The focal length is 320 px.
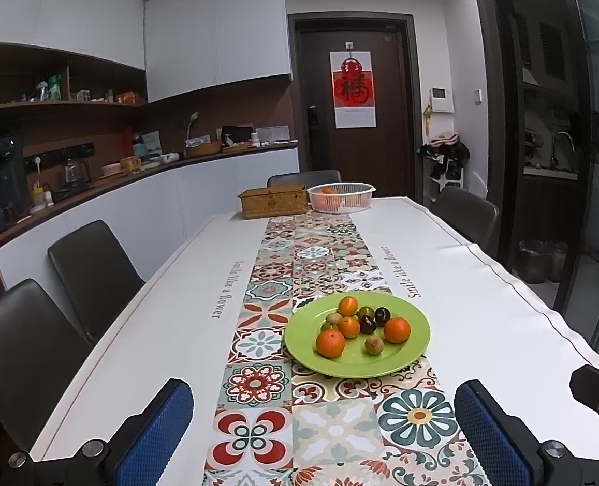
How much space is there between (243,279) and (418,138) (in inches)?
84.55

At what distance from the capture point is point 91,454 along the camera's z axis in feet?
0.190

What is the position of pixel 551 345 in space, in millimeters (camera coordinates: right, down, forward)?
(398, 147, 366)

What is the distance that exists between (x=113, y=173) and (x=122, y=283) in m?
0.929

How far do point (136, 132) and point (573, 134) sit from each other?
387.2cm

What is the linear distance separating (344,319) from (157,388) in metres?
0.300

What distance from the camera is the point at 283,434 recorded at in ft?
1.021

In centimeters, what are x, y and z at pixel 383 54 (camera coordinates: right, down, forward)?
(65.4, -160.7, 226.1)

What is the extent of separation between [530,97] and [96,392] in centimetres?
325.8

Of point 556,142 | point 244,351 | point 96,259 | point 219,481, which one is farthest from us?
point 556,142

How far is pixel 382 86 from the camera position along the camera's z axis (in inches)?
92.81

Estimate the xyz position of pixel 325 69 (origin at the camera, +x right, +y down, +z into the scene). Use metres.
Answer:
(0.182, -1.441, 2.330)

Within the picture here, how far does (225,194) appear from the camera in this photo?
2.178 meters

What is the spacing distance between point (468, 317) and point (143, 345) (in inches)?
22.90

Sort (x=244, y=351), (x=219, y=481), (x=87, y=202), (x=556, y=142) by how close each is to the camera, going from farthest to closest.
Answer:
(x=556, y=142) → (x=87, y=202) → (x=244, y=351) → (x=219, y=481)

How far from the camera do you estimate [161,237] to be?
5.984 ft

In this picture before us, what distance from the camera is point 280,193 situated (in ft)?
3.977

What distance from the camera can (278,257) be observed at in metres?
0.827

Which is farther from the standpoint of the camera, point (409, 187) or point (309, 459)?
point (409, 187)

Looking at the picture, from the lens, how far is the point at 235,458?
0.283 metres

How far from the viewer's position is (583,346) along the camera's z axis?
0.340 meters

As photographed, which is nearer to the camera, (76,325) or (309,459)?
(309,459)

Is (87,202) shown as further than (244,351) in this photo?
Yes
